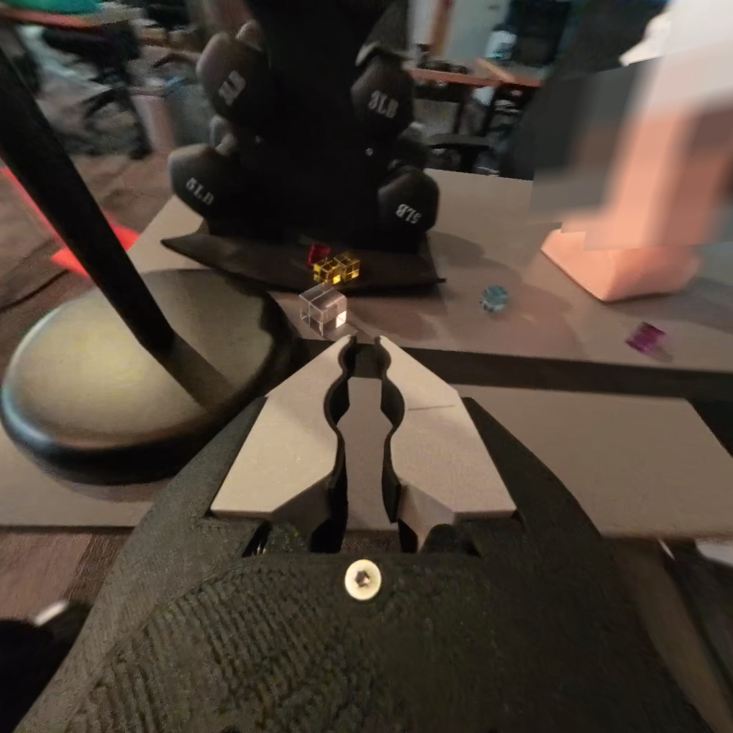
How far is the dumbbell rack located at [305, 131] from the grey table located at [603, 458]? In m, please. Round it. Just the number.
0.47
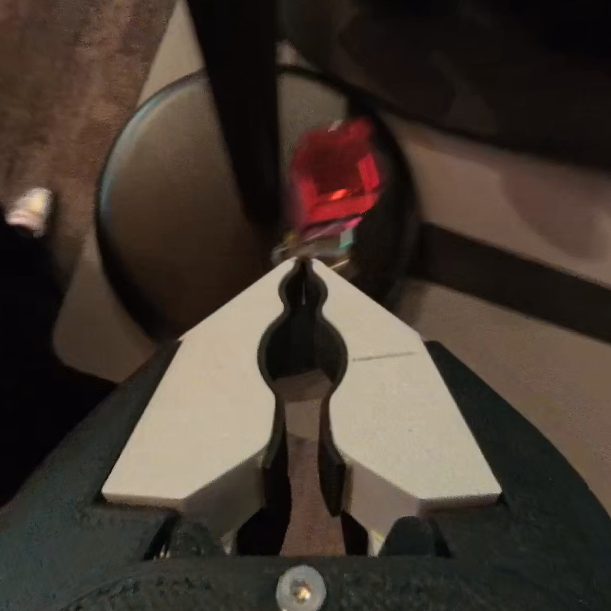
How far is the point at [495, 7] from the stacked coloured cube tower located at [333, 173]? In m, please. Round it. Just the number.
0.30
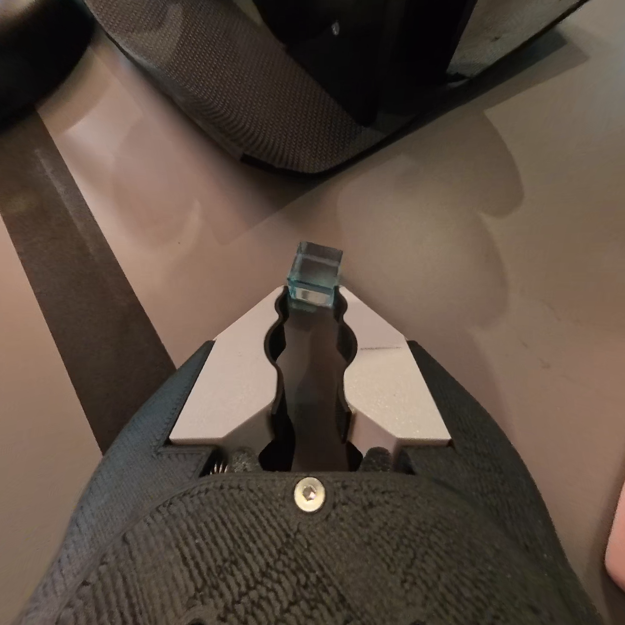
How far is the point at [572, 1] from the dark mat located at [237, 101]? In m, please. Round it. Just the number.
0.27
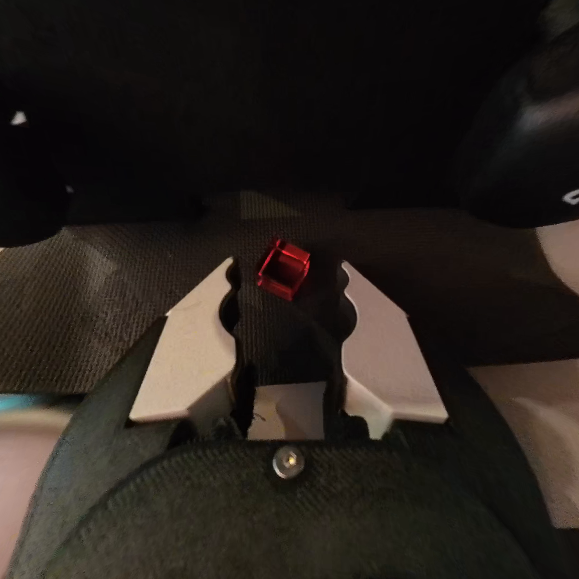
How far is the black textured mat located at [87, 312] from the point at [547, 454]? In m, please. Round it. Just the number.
0.27
